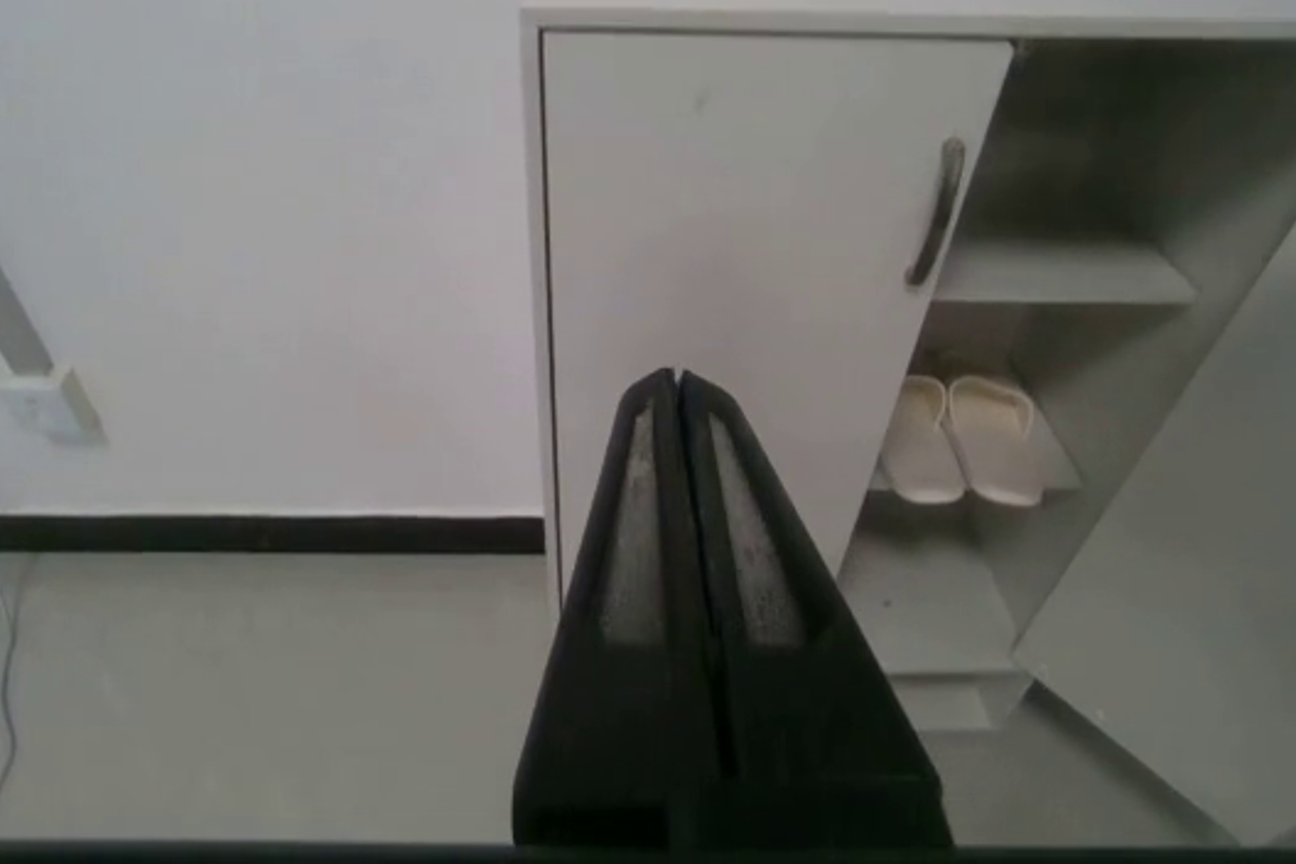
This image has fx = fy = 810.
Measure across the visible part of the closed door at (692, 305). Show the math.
Physical span ~ 22.3 cm
Endpoints: (553, 305), (929, 305)
Span in pixels = 929 - 553 = 376 px
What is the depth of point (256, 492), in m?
0.965
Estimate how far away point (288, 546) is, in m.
1.014
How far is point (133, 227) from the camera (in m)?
0.732
